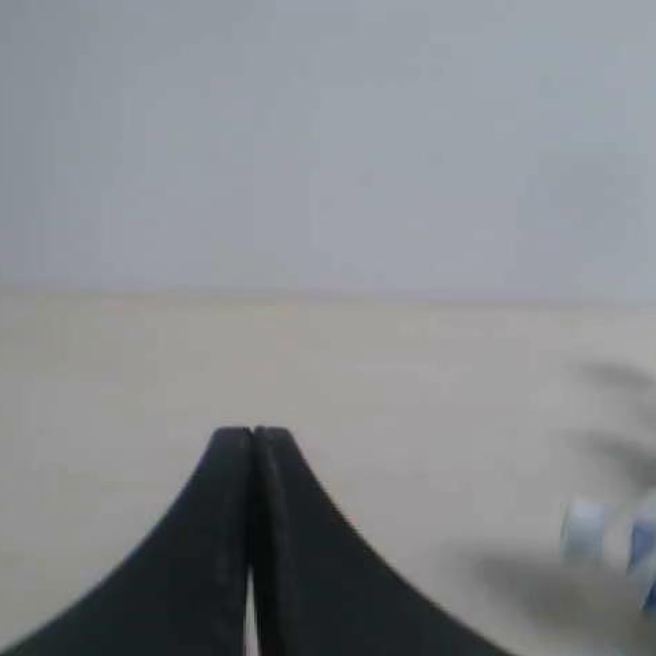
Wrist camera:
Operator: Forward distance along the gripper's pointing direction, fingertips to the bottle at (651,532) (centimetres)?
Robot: Approximately 19.6 centimetres.
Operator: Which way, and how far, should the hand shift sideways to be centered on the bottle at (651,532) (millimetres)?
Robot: 213 millimetres right.
